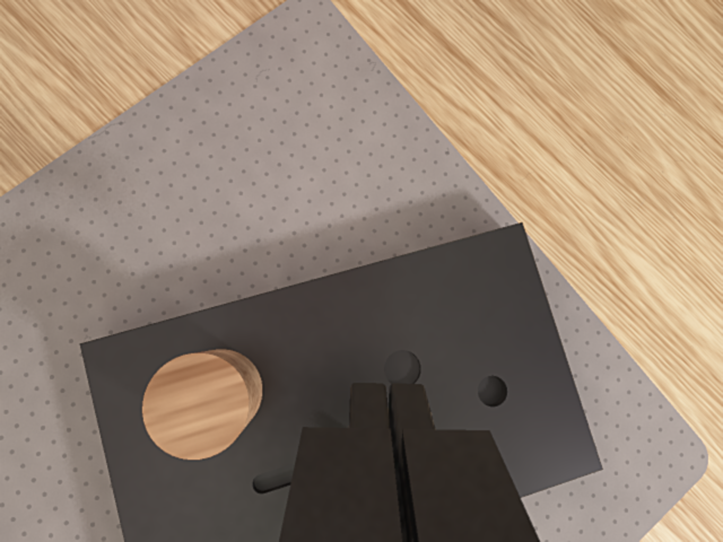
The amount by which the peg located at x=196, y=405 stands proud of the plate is 4.4 cm.
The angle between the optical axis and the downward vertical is 9 degrees.
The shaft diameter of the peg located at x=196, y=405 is 3.8 cm.
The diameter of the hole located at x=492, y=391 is 1.5 cm.
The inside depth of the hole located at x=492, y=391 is 0.7 cm.
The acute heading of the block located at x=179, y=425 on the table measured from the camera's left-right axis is 16 degrees.
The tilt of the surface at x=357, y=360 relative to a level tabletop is 0 degrees.
